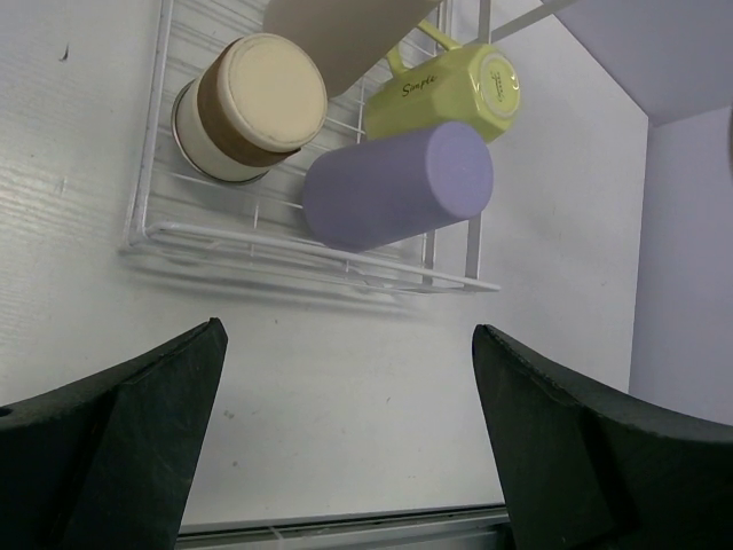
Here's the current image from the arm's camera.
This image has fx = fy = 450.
Pulling a blind down over this picture from the top, which disappears first: the lavender cup or the yellow-green mug?
the yellow-green mug

Ranked by vertical place in the image, with rank 1 nearest the top edge, which of the lavender cup or the yellow-green mug has the higher-numbered rank?
the lavender cup

